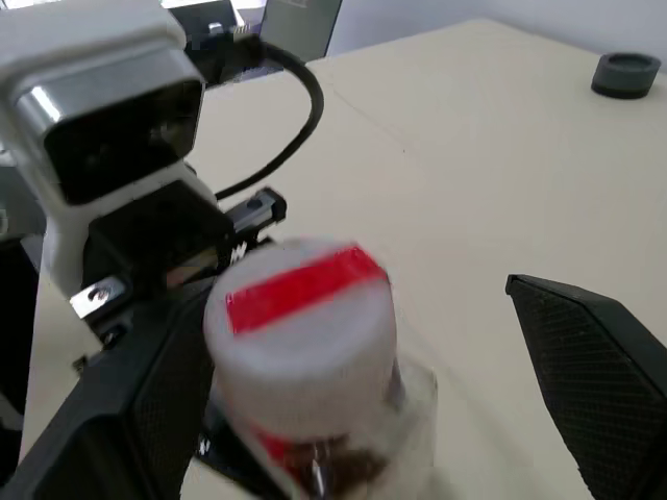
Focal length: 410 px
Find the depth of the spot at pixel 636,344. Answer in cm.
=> 6.5 cm
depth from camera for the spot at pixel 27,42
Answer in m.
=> 0.088 m
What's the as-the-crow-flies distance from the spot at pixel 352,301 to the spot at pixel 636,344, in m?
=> 0.050 m
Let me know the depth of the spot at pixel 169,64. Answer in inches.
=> 4.0 in
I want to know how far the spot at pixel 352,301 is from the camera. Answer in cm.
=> 8.8 cm
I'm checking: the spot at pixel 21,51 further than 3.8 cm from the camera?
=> Yes
